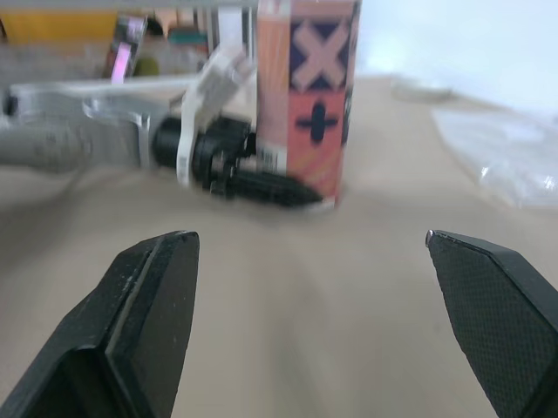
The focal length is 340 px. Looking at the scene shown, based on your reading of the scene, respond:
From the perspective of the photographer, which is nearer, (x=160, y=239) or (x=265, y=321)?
(x=160, y=239)

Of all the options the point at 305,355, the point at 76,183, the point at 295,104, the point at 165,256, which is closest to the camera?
the point at 165,256

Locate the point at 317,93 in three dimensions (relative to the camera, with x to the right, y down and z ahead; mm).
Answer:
(25, -77, 224)

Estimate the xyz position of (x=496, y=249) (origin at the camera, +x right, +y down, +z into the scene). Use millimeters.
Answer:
(50, 9, 77)

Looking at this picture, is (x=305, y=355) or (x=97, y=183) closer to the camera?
(x=305, y=355)

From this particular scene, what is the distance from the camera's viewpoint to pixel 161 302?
0.066m

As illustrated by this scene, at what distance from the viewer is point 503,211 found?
291 mm

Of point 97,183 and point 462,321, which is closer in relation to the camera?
point 462,321

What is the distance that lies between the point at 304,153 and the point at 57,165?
193mm

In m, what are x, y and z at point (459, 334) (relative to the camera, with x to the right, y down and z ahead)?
(0.045, 0.031, 0.084)

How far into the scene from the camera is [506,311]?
67 mm

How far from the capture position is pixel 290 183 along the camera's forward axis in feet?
0.821

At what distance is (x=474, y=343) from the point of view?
0.253ft

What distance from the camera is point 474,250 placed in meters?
0.079

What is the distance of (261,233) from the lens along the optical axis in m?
0.261

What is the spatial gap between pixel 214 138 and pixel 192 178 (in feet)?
0.124

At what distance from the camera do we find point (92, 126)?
0.265 metres

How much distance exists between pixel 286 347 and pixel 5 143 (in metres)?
0.242

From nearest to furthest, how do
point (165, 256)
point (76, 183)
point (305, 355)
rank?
point (165, 256) → point (305, 355) → point (76, 183)

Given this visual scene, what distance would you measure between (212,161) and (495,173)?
28.5cm

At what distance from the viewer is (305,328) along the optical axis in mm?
180

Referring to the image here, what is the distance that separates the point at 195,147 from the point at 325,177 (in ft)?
0.335

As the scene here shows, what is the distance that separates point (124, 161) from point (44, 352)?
25.4 centimetres
